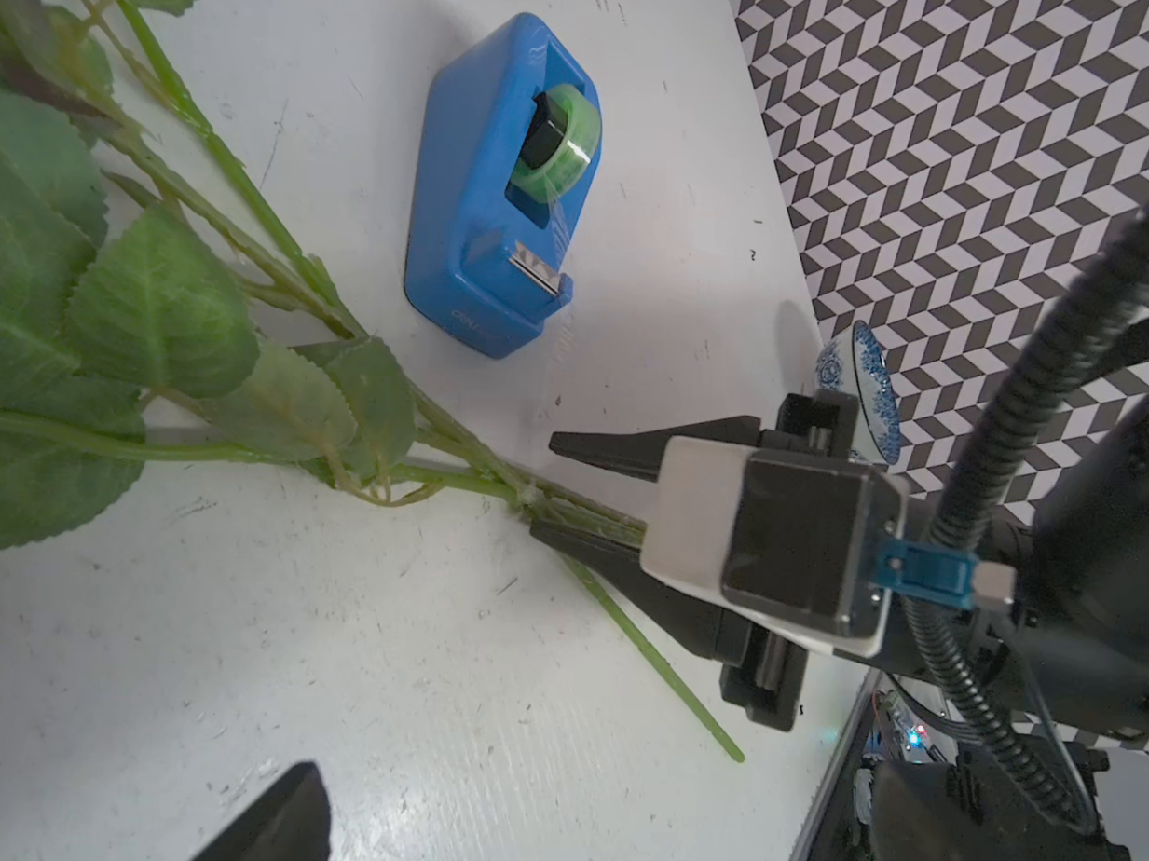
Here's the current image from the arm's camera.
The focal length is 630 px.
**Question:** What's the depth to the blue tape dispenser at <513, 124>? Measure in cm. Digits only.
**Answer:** 22.5

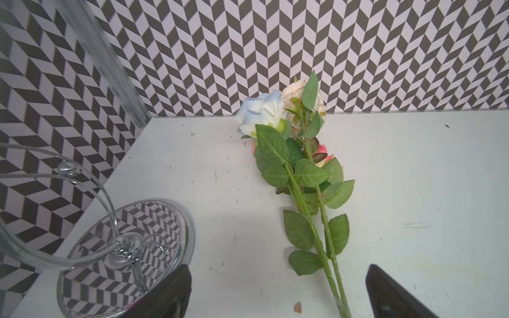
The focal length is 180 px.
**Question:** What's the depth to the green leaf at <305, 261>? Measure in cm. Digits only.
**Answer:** 22.2

